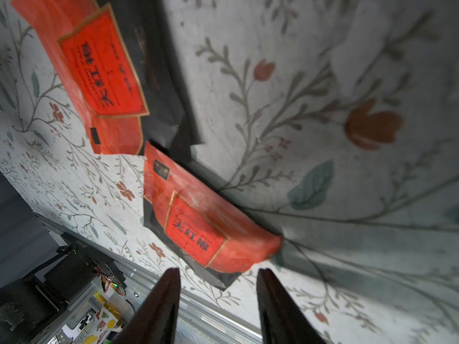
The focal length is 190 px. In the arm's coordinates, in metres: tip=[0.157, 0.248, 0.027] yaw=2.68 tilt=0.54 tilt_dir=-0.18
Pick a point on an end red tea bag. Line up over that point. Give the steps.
End red tea bag: at (208, 232)
Spot straight below the gripper: (235, 253)
Error right in the picture ~ -0.017 m
Error up in the picture ~ 0.006 m
Picture right, in the arm's axes = (cos(yaw), sin(yaw)) = (cos(2.68), sin(2.68)) = (-0.895, 0.445)
Picture up, in the arm's axes = (-sin(yaw), cos(yaw)) = (-0.445, -0.895)
Move = error right * picture right + error up * picture up = -0.017 * (-0.895, 0.445) + 0.006 * (-0.445, -0.895) = (0.013, -0.013) m
Target = tip + move = (0.157, 0.248) + (0.013, -0.013) = (0.170, 0.235) m
Distance to move = sqrt(0.013**2 + (-0.013)**2) = 0.018 m
Lined up to begin with (within 0.02 m)? 0.018 < 0.02, so yes
